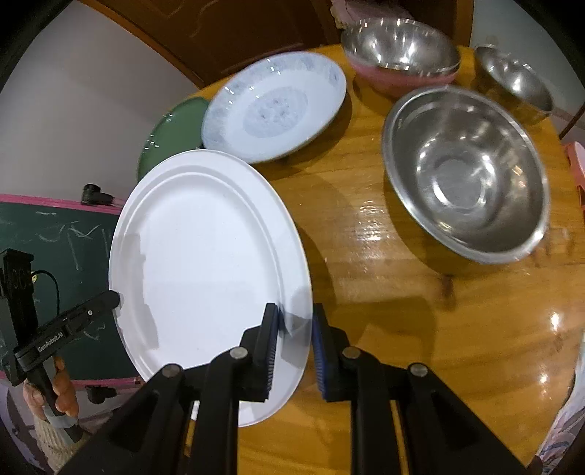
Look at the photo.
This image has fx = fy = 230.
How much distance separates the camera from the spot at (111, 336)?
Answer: Maybe 43.3 cm.
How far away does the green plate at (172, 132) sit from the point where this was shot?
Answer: Estimated at 29.5 cm.
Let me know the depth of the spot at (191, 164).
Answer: It's about 14.6 cm away.
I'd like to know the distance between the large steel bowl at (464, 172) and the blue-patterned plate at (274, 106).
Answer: Around 22.0 cm.
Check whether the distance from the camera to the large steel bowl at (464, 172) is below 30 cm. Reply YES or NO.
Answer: YES
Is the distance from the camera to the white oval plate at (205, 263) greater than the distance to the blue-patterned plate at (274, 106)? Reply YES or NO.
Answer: NO
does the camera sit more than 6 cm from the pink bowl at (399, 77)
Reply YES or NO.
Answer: YES
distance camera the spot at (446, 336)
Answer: Its depth is about 15.0 cm.
